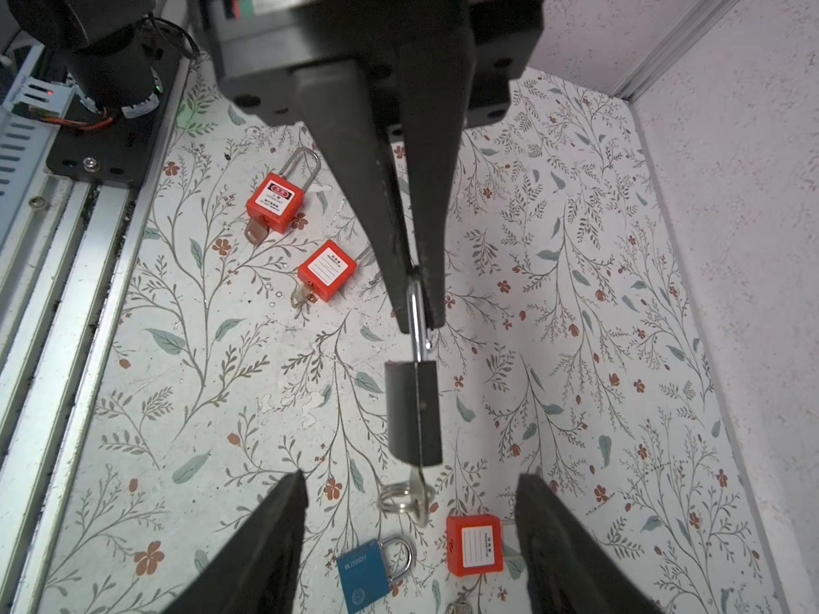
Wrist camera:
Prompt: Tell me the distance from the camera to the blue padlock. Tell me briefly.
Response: Its depth is about 0.271 m.

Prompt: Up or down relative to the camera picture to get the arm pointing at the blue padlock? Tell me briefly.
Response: Camera frame says down.

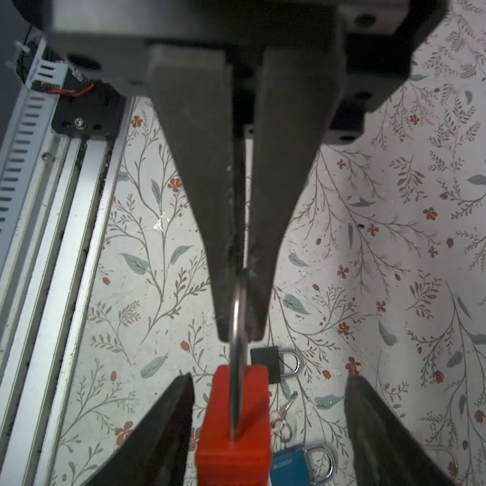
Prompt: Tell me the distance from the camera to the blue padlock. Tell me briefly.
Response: Its depth is about 0.246 m.

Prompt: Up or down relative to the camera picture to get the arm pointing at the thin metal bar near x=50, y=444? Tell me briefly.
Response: Camera frame says down.

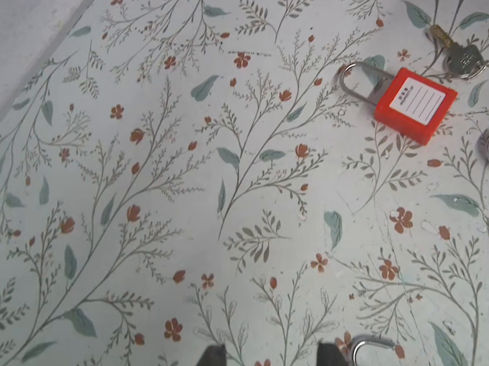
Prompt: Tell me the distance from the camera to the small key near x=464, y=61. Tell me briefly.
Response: Its depth is about 0.251 m.

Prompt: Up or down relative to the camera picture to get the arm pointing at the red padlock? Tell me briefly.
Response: Camera frame says up.

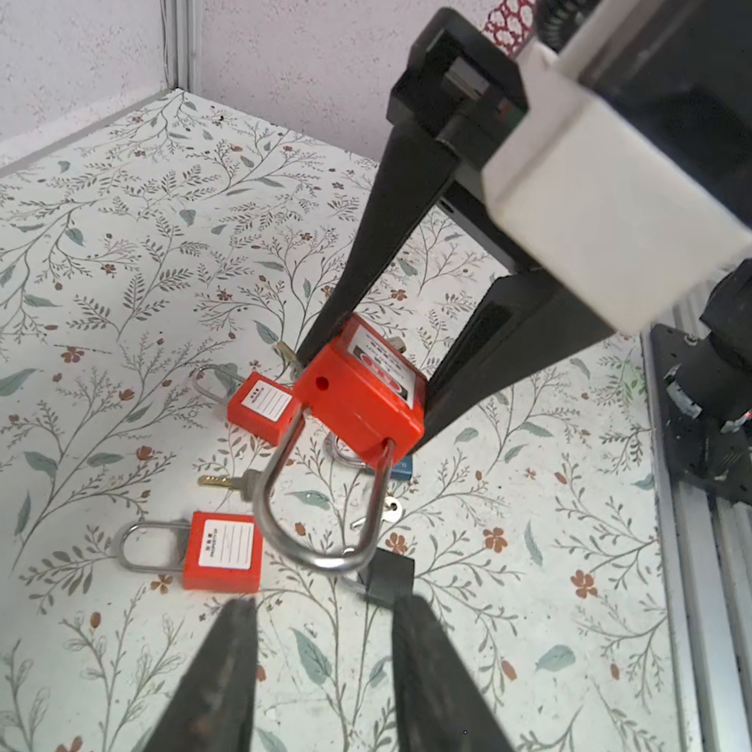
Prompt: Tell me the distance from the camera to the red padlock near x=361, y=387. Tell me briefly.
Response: Its depth is about 0.152 m.

